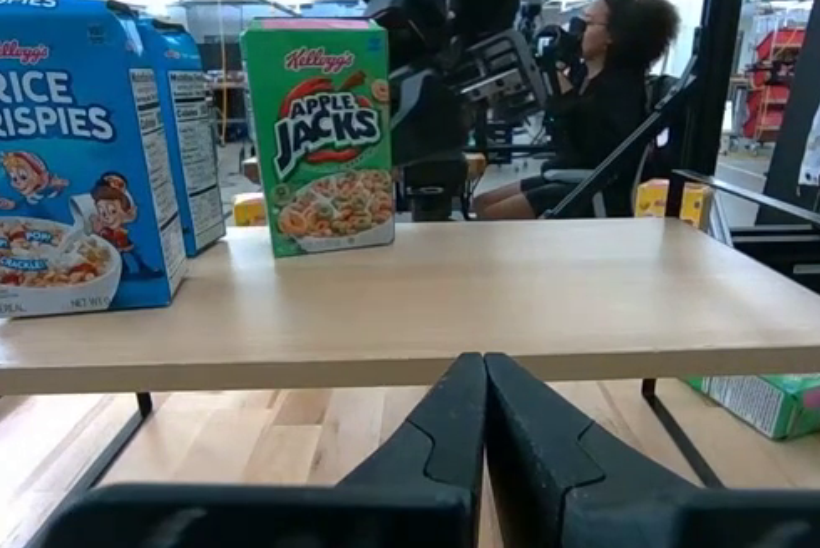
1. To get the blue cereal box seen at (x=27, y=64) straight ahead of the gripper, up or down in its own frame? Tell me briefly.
Move the gripper up.
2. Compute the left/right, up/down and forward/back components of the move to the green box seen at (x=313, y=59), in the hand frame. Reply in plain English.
7.4 cm to the left, 6.9 cm up and 19.9 cm forward, gripper frame.
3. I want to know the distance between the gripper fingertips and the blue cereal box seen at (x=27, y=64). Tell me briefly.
The blue cereal box seen at (x=27, y=64) is 21.4 cm away.
